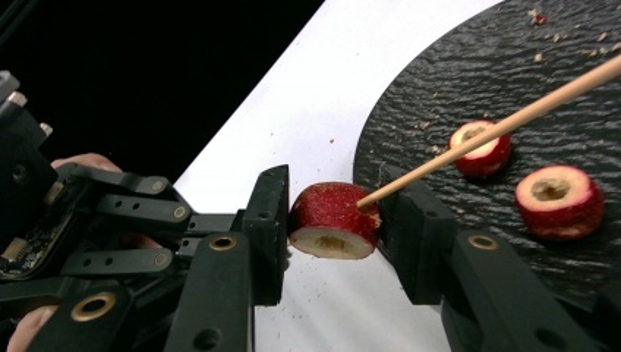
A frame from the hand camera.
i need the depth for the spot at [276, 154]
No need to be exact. 36 centimetres
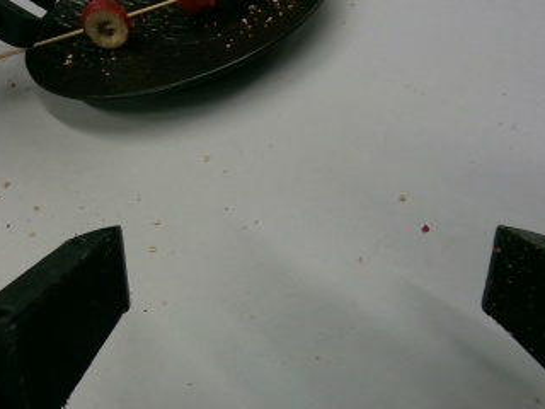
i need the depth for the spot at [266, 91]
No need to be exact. 20 centimetres
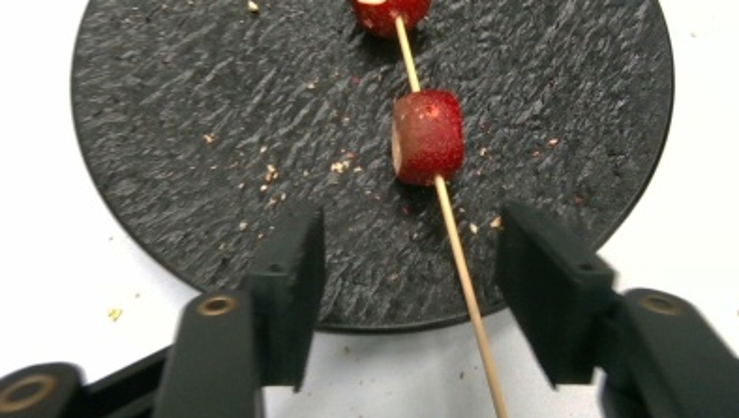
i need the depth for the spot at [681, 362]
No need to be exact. 5 centimetres
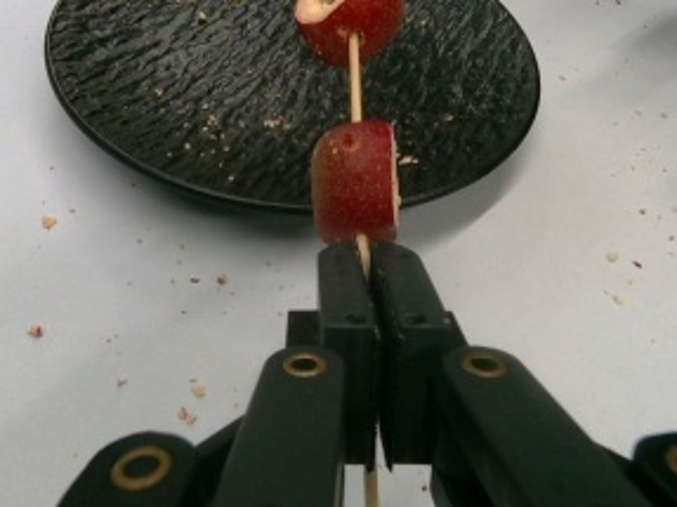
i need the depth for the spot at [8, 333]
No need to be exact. 15 centimetres
